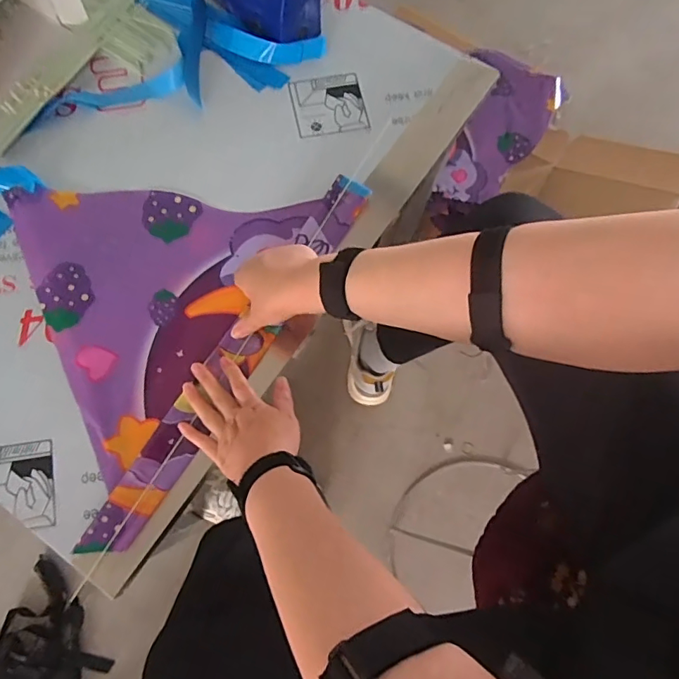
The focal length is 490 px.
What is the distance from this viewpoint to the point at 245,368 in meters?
0.537

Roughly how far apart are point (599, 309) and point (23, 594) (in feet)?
3.291

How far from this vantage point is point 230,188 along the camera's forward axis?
2.005ft

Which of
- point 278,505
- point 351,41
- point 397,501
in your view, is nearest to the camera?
point 278,505

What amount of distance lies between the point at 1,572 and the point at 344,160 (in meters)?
0.927

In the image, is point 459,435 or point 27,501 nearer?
point 27,501

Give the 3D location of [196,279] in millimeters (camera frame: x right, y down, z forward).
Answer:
(-172, -70, 570)

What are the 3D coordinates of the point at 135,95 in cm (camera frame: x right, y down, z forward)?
(-27.3, -32.1, 63.4)

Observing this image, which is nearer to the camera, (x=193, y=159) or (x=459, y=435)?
(x=193, y=159)

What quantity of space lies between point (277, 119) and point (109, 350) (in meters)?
0.363

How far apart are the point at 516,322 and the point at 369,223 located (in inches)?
13.32

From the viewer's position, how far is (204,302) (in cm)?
55.6

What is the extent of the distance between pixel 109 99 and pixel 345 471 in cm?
72.7

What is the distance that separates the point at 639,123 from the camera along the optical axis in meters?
1.245

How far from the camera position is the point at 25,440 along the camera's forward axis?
0.493 m

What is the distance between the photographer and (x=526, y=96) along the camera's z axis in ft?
3.559

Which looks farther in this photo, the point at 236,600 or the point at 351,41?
the point at 351,41

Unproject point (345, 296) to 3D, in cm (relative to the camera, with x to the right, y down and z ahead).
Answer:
(0.3, -3.6, 42.7)

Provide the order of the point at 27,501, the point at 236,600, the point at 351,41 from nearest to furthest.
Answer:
the point at 27,501, the point at 236,600, the point at 351,41

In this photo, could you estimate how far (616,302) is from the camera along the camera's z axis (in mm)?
304

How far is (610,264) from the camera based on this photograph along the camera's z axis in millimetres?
311

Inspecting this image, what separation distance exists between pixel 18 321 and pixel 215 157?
0.311 metres

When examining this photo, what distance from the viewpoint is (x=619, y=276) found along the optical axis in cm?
30.3
